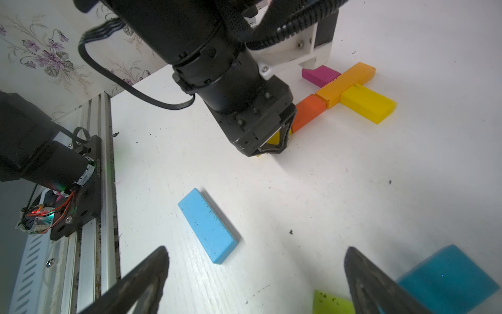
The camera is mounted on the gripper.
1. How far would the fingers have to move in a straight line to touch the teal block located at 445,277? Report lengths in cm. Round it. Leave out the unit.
15
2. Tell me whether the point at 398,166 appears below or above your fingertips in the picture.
above
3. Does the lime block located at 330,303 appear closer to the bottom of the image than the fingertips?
yes
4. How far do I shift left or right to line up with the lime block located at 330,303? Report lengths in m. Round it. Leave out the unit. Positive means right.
0.06
